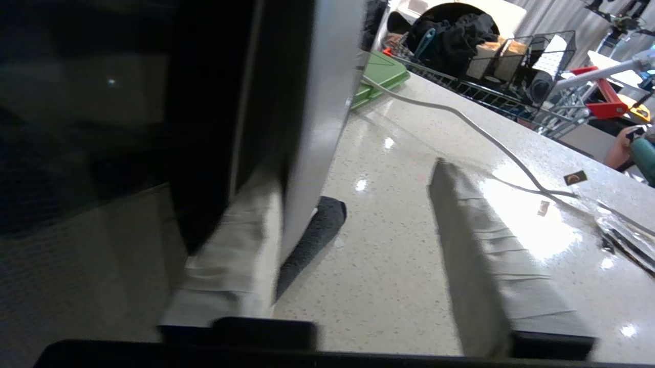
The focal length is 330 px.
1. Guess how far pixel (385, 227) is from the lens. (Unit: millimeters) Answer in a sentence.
Measured from the camera, pixel (385, 227) is 348 mm away.
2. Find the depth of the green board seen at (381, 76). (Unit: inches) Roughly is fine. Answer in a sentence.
Looking through the camera, the green board seen at (381, 76) is about 22 in away.
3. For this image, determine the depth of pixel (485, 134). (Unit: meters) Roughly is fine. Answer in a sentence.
The estimated depth of pixel (485, 134) from the camera is 0.51 m.
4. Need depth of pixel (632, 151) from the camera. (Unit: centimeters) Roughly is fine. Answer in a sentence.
From where the picture was taken, pixel (632, 151) is about 179 cm away.
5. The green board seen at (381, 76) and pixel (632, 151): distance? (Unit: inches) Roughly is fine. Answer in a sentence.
Measured in 3D, the distance from the green board seen at (381, 76) to pixel (632, 151) is 79 in.
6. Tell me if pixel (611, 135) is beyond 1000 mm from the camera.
yes
